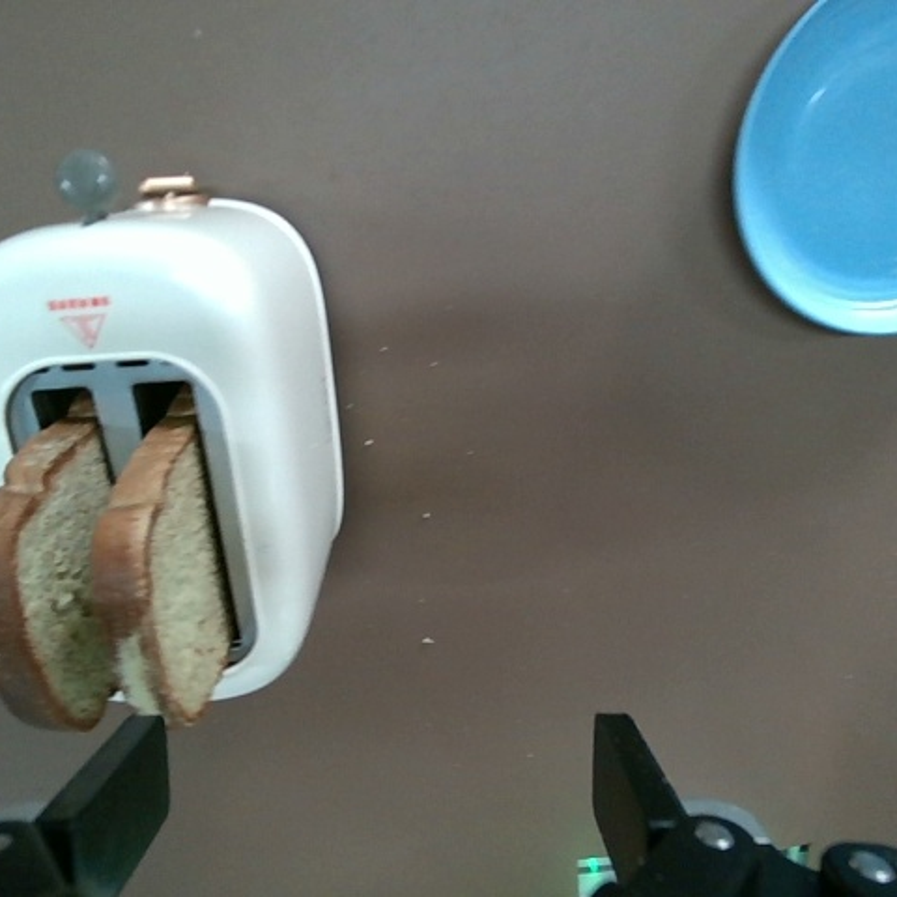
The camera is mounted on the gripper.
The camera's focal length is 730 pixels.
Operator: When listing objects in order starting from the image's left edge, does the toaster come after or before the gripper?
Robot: Before.
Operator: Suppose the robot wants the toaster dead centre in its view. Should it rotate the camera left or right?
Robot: Left.
